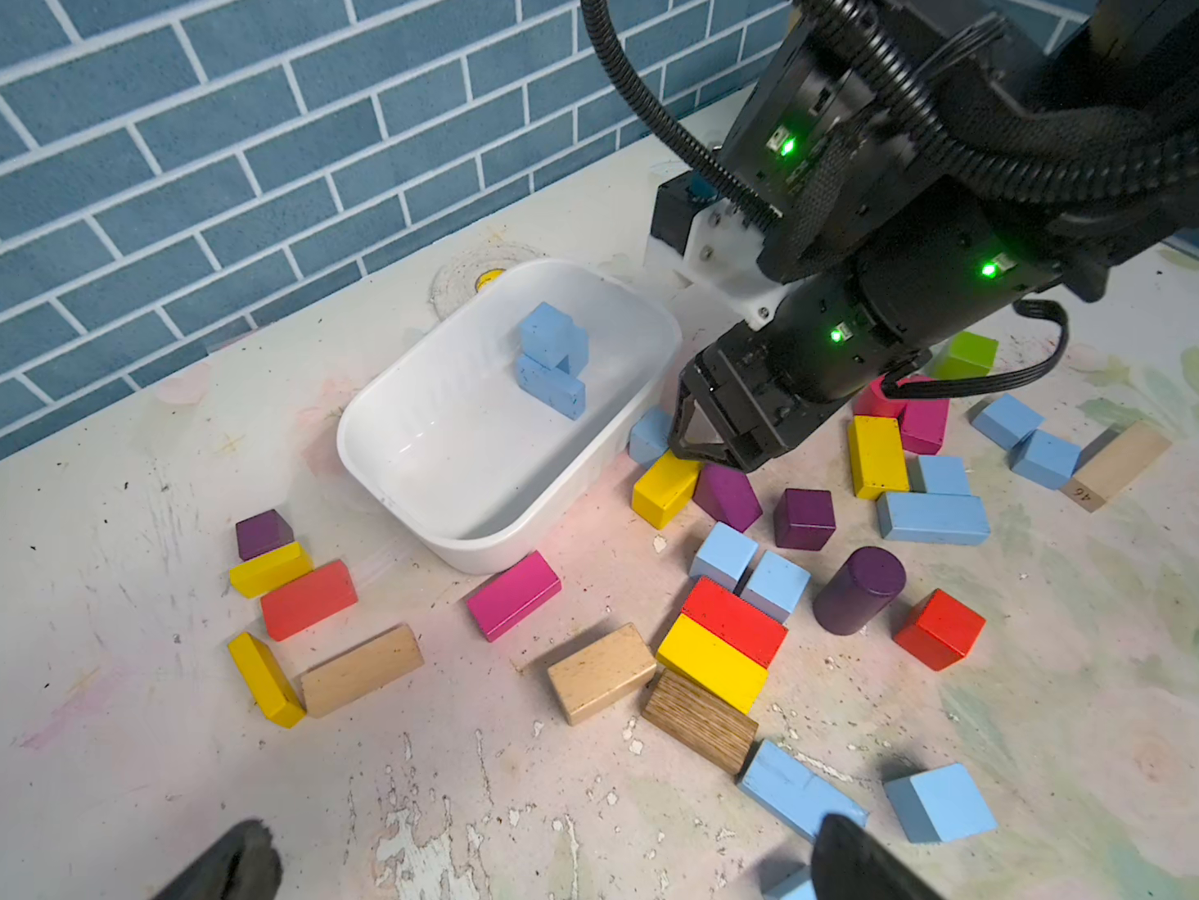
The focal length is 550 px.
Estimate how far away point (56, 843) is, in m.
0.33
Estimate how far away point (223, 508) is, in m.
0.44
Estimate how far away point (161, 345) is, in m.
0.51
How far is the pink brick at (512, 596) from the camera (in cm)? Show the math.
True span ≈ 5.9 cm
Edges: (476, 622), (551, 568)
Span in pixels = √((551 − 476)² + (622 − 568)²) = 92 px
Depth = focal length × true span ÷ span in pixels = 550 × 5.9 ÷ 92 = 35.3 cm
